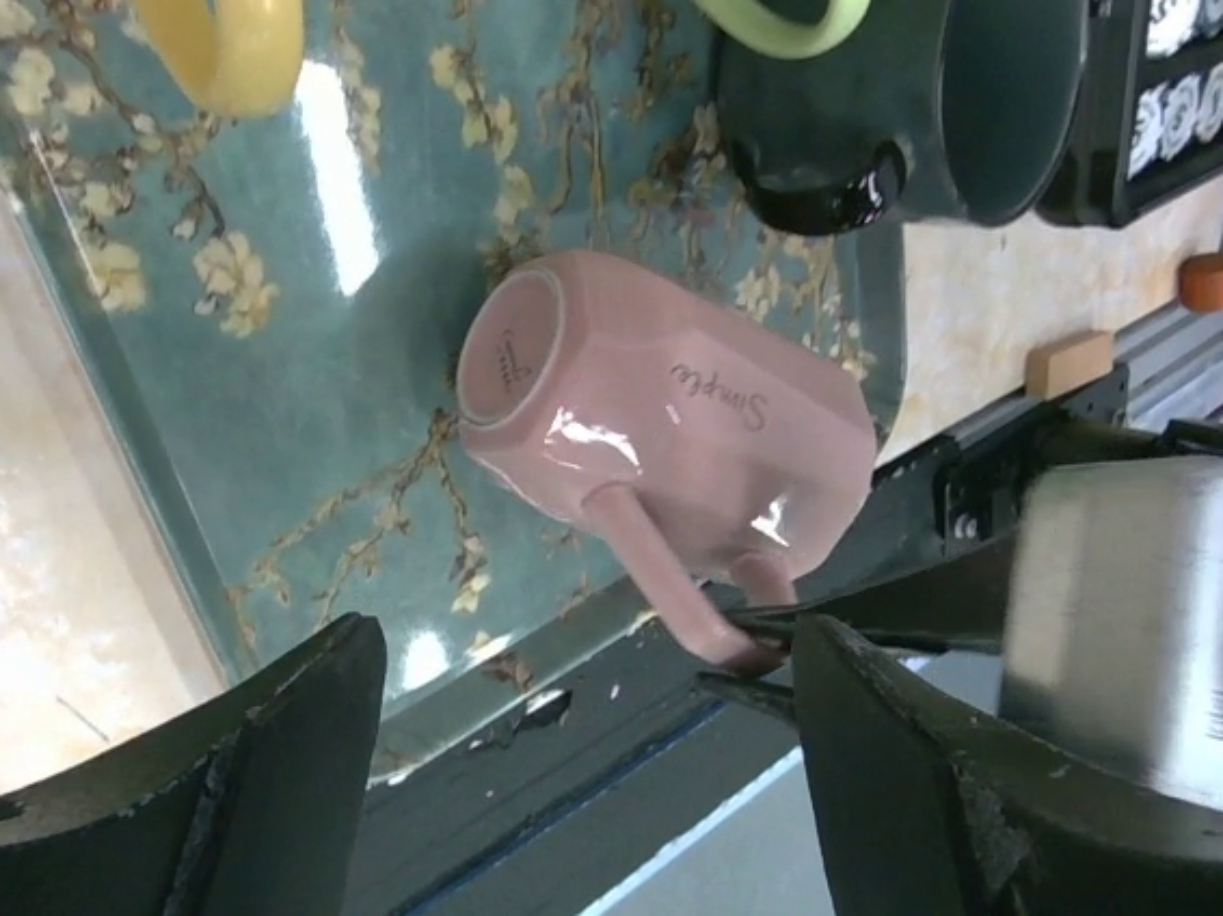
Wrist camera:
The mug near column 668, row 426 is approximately seven centimetres in width.
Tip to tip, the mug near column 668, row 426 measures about twelve centimetres.
